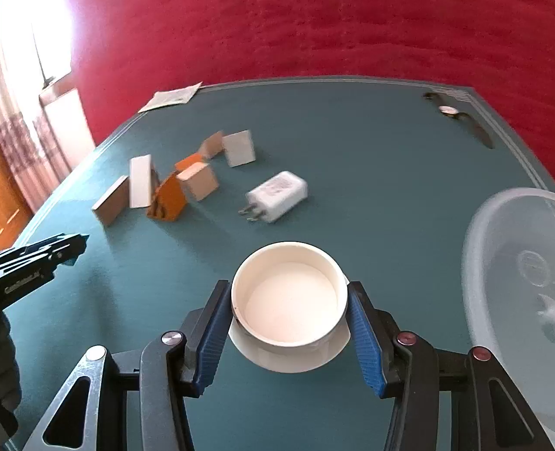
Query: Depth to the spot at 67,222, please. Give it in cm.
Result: Somewhere near 28.8 cm.
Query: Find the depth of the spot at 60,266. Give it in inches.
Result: Somewhere near 9.1 in.
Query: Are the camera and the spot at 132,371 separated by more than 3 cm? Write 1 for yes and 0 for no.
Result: 1
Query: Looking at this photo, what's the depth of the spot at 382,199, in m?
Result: 0.230 m or so.
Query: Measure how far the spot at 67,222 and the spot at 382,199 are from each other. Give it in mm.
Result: It comes to 392 mm.
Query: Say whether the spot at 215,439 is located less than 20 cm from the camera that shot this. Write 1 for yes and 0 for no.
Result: 1
